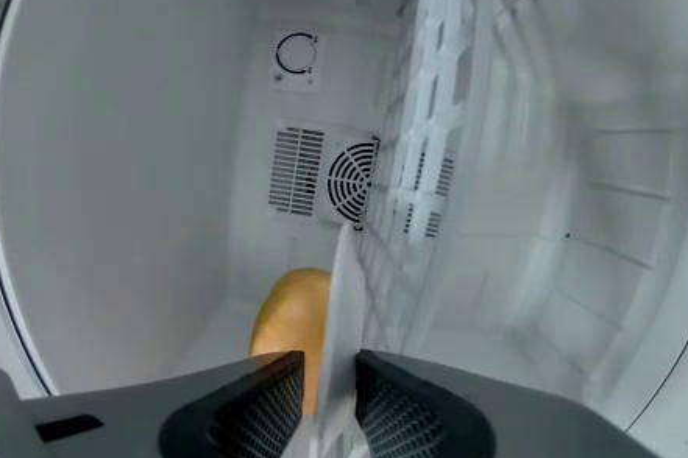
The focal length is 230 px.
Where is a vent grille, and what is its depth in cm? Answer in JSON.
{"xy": [297, 147], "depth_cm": 22.3}
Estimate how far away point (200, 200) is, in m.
0.182
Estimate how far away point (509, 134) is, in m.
0.214
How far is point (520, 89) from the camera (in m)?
0.198
